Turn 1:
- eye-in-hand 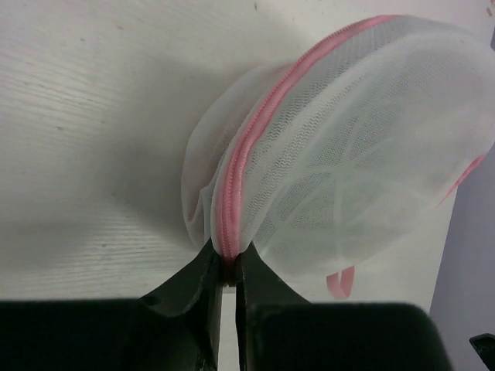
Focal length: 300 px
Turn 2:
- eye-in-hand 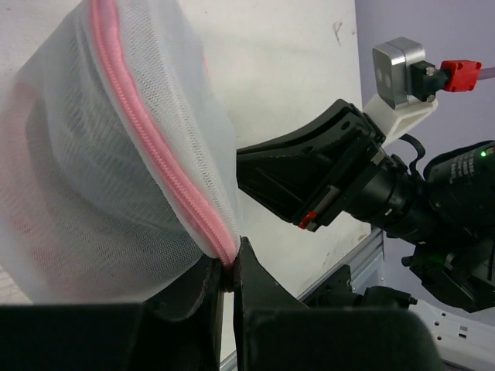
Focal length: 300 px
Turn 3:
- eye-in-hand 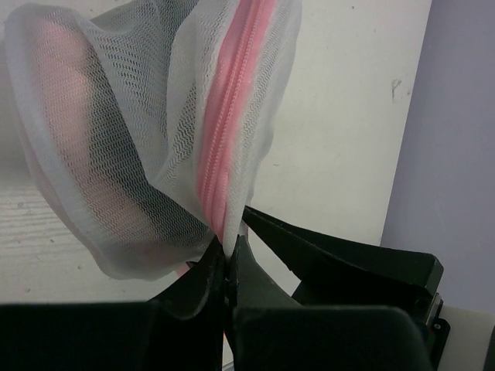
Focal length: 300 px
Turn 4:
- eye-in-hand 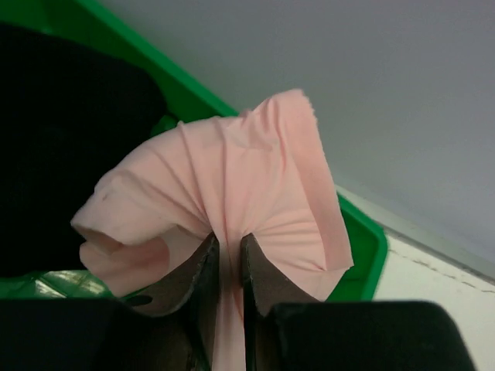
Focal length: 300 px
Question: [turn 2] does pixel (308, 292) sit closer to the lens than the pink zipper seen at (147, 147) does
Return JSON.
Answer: {"answer": false}

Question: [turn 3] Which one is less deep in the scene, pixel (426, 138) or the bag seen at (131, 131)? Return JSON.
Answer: {"answer": "bag seen at (131, 131)"}

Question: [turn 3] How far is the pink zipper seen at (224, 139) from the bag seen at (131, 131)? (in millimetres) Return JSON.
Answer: {"answer_mm": 48}

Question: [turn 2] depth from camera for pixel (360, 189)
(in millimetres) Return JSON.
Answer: {"answer_mm": 228}

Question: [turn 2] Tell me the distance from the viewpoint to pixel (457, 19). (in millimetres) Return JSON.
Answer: {"answer_mm": 563}

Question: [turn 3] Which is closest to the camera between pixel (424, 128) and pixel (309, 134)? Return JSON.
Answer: {"answer": "pixel (309, 134)"}

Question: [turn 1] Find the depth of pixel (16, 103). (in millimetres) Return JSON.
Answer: {"answer_mm": 139}

